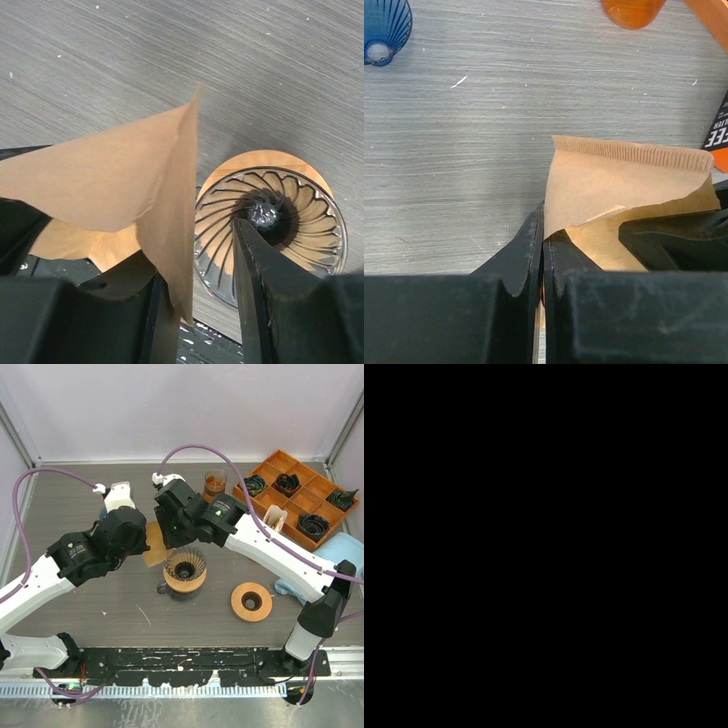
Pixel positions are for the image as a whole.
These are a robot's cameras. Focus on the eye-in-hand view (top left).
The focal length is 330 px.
[request] I'd like to know which is nearer the camera: the dripper at pixel x=299, y=205 or the filter at pixel x=103, y=179. Reply in plain English.
[reply] Pretty sure it's the filter.
[request] Tell me how far into the scene point x=48, y=39 sits, measured from the camera. Reply in plain English.
[reply] The depth is 407 millimeters.
[request] So how far away from us is point x=31, y=123 in this picture? Reply in plain English.
[reply] 431 millimeters or so.
[request] Need to know if point x=327, y=325 is further from the camera than point x=8, y=217.
[reply] No
[request] Quick one: depth of point x=223, y=42? Reply in plain English.
[reply] Around 357 millimeters.
[request] Guess how far point x=46, y=138 is from the lens. Reply in plain English.
[reply] 430 millimeters.
